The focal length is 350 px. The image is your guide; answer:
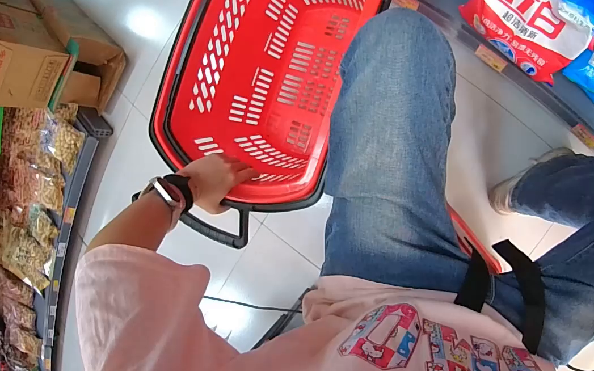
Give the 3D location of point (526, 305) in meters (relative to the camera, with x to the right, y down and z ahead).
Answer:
(0.255, 0.141, 0.317)

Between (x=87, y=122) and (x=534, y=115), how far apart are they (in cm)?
120.8

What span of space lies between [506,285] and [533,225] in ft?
1.361

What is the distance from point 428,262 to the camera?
359mm

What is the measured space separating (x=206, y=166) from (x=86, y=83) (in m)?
0.790

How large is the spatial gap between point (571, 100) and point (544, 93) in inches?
2.37

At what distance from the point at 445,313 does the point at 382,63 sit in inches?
10.08

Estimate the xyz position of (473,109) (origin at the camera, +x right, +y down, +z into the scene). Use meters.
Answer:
(0.385, -0.169, 0.685)

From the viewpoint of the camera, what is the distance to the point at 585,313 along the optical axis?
288mm

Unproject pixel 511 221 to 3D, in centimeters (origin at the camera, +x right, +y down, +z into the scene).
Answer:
(47.7, 8.4, 67.2)

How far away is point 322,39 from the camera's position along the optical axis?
731 mm

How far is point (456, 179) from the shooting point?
72.4 cm

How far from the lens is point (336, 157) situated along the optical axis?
38.0 cm

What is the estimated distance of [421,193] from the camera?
0.350 m

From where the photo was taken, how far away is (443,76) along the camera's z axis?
1.094 feet

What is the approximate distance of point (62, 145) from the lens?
888 millimetres

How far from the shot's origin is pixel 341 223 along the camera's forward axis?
395 millimetres
